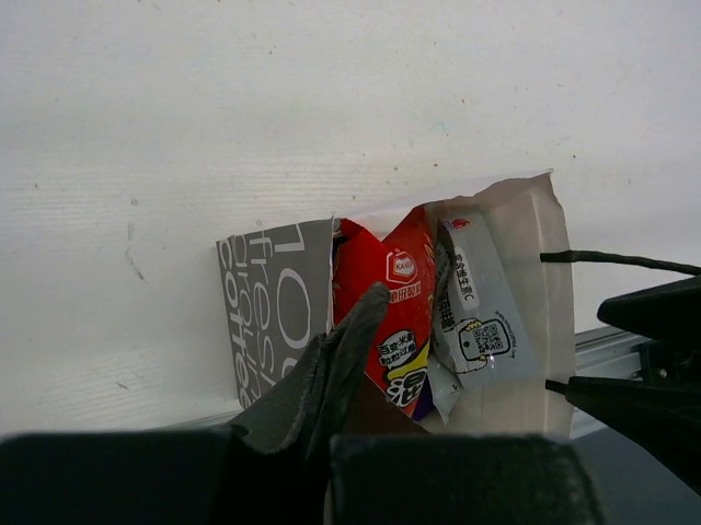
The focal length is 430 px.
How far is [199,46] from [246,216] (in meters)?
0.138

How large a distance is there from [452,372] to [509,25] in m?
0.402

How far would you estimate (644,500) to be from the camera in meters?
0.492

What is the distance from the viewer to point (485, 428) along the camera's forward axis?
8.29 inches

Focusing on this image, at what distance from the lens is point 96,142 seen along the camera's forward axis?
306 mm

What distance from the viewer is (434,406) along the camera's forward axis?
22.2 cm

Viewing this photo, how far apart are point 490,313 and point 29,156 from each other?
1.045 ft

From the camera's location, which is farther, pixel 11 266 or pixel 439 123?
pixel 439 123

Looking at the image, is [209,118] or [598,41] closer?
[209,118]

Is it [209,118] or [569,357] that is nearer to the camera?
[569,357]

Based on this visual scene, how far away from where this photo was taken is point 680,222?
0.533 meters

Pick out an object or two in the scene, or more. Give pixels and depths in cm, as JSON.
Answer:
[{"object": "red-orange chip bag", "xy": [400, 312], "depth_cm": 15.8}, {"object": "silvery light-blue packet", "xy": [477, 317], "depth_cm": 20.2}]

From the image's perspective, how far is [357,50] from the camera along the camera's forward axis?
1.250 feet

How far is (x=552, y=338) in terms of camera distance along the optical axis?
0.614ft

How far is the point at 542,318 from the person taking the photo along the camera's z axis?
0.624ft

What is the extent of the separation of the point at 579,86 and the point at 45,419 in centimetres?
58.9

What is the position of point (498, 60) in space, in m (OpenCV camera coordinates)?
(0.146, -0.212, 0.437)

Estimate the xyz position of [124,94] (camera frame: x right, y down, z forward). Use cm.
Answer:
(-17.3, -12.7, 31.3)
